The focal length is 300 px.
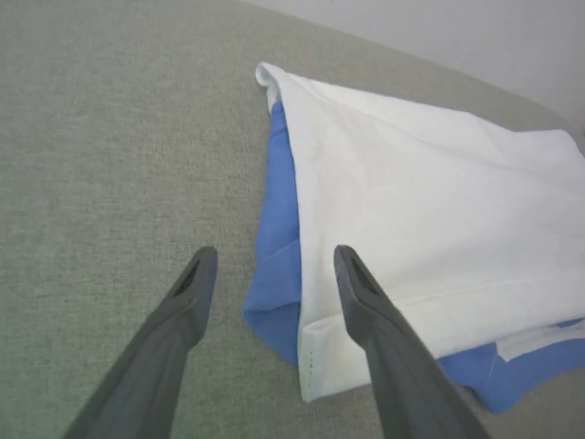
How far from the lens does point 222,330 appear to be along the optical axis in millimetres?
127

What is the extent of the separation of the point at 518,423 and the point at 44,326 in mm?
233

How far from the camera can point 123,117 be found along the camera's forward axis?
0.533 ft

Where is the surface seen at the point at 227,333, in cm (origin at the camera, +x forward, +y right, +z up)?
(12.7, -2.8, -4.8)

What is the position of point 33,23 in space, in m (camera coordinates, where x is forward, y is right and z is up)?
(0.185, -0.175, 0.132)

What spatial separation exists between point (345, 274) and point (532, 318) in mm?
163

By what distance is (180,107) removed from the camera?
7.11 inches

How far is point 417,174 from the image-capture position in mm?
194

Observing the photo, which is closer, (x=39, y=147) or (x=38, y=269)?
(x=38, y=269)

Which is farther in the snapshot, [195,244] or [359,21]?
[359,21]

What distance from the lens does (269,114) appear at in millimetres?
202

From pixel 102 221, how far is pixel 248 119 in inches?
4.21

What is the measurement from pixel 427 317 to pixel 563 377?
11.7 centimetres

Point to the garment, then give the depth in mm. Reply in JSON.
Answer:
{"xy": [434, 202], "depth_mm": 187}

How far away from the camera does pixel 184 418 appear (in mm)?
109

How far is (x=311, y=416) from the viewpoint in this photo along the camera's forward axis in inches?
4.87

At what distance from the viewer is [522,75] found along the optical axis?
0.691 metres

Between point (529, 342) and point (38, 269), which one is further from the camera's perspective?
point (529, 342)
